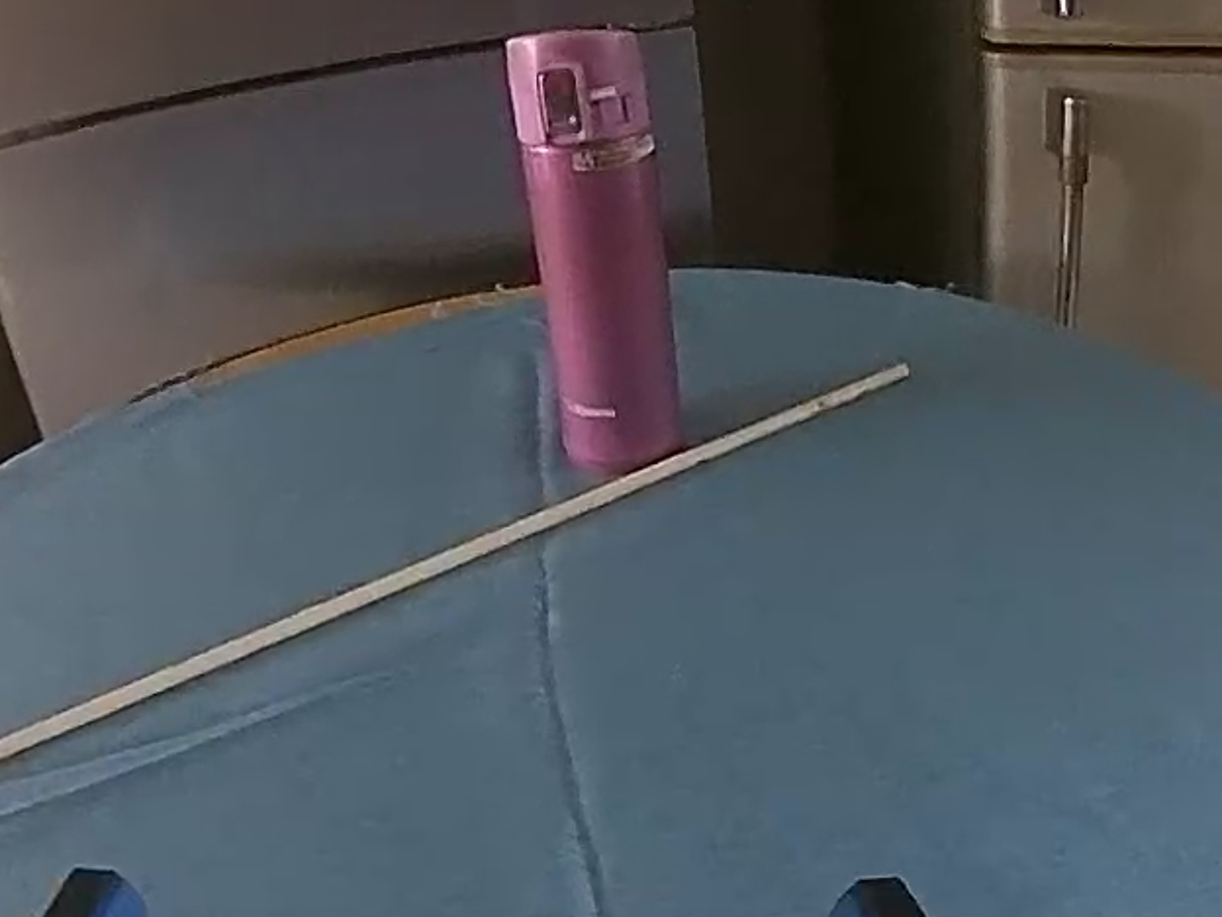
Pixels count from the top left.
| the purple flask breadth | 60 millimetres |
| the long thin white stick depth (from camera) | 539 millimetres |
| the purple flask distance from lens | 502 millimetres |
